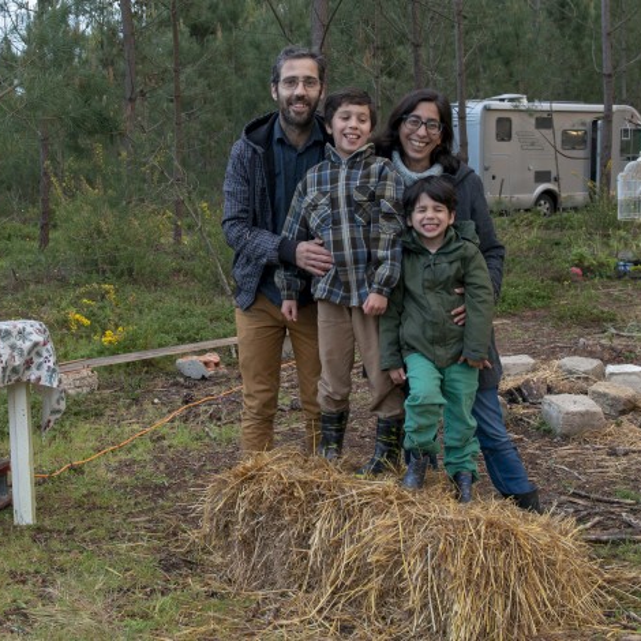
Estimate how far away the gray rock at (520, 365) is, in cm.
636.7
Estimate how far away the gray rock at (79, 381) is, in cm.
685.7
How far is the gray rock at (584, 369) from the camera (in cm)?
627.7
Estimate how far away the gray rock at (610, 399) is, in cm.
559.8
